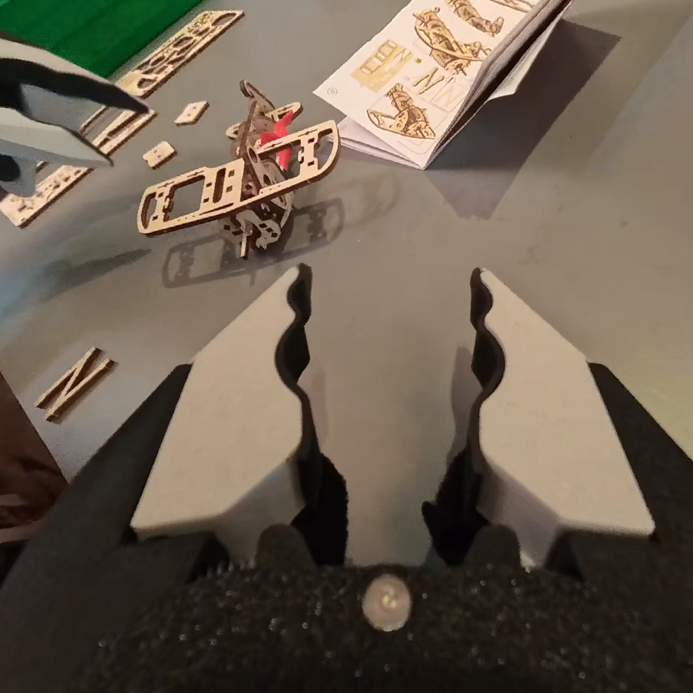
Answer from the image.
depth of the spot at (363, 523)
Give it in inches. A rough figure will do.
6

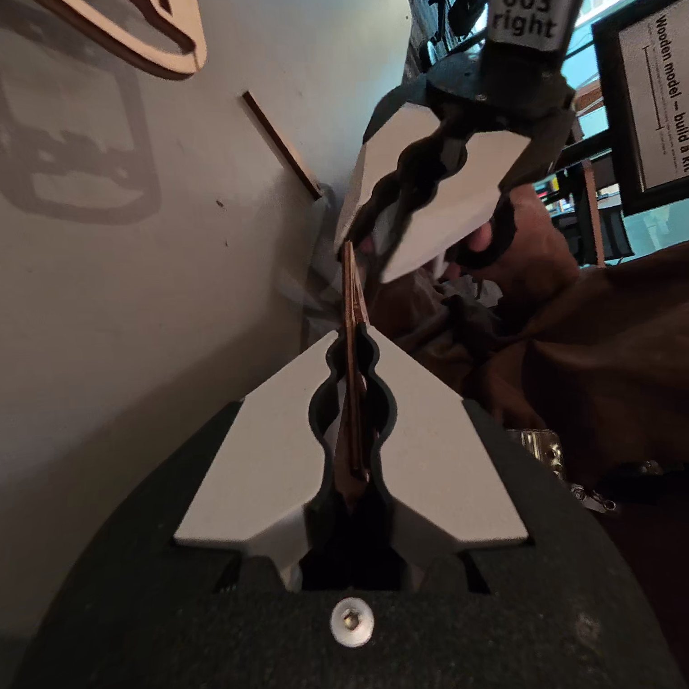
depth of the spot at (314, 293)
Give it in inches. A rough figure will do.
7

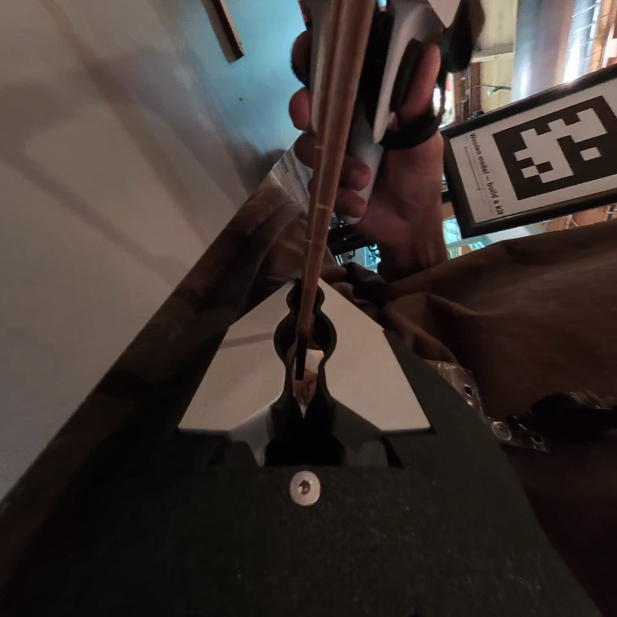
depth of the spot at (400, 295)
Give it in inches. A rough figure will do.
10

